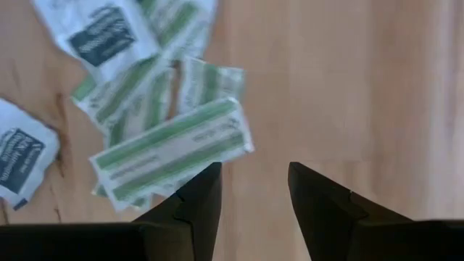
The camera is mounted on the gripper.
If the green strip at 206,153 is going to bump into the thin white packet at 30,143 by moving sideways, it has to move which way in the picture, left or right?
left
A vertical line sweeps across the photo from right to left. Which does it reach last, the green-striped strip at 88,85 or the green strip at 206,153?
the green-striped strip
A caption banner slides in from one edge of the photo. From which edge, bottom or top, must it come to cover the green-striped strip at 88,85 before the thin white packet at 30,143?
top
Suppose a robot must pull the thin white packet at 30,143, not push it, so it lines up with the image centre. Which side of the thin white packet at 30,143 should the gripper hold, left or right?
right
